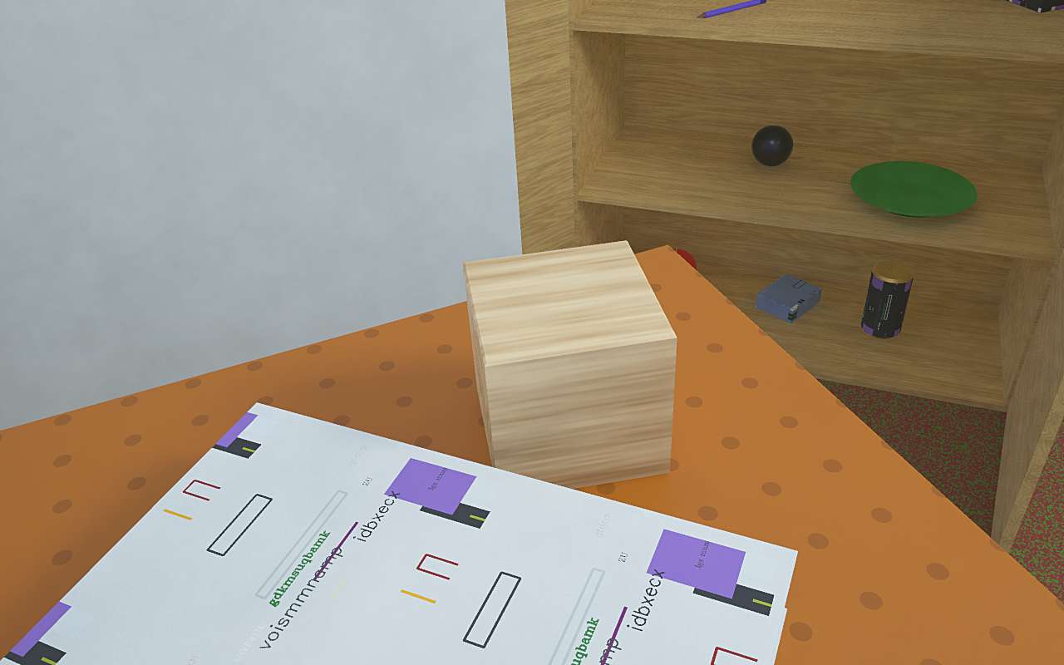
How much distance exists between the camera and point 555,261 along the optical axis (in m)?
0.319

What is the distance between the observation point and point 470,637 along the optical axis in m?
0.236

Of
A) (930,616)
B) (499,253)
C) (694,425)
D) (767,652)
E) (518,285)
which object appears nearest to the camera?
(767,652)

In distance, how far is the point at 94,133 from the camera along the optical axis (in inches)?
20.97

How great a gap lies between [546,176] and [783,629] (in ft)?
3.872

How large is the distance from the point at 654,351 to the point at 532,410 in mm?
43

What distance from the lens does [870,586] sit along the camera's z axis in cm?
27.5

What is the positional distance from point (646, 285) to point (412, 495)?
104 millimetres

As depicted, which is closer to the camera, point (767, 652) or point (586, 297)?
point (767, 652)

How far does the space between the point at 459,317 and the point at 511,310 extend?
0.107 metres

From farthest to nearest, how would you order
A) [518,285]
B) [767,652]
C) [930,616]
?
[518,285] → [930,616] → [767,652]

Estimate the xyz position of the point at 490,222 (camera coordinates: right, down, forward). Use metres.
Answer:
(-0.031, -0.083, 0.676)

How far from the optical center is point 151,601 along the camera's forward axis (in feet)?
0.823

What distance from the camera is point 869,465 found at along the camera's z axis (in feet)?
1.034

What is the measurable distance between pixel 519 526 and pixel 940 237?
1.194 meters

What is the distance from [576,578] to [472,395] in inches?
4.77

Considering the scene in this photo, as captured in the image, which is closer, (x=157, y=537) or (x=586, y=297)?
(x=157, y=537)

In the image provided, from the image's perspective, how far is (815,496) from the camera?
305 millimetres

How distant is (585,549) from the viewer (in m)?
0.257

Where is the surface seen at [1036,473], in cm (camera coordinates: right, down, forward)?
(58.0, 16.2, 103.4)

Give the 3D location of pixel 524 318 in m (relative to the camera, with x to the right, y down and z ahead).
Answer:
(-0.003, -0.004, 0.292)

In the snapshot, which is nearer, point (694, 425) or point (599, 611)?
point (599, 611)

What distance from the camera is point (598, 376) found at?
0.284m
